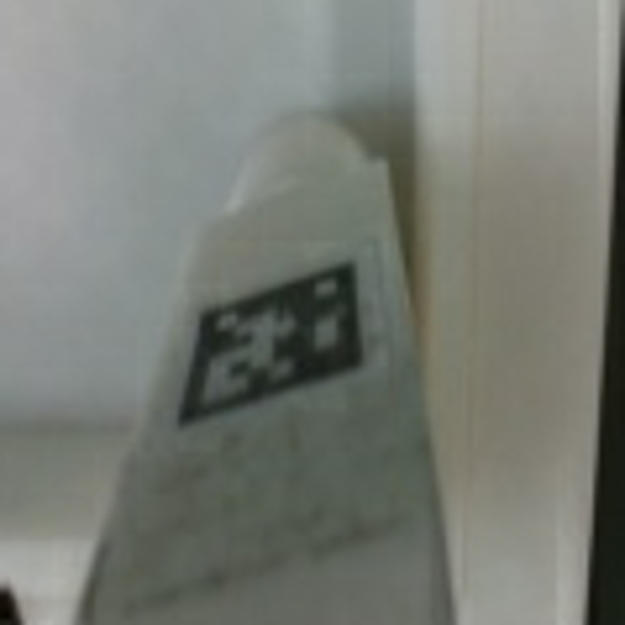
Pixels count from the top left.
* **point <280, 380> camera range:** 9 cm.
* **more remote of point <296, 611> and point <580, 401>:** Point <580, 401>.
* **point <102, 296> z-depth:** 16 cm.
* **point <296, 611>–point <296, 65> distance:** 9 cm.
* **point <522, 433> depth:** 13 cm.
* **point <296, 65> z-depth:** 15 cm.
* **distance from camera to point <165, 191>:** 15 cm.
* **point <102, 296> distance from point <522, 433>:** 8 cm.
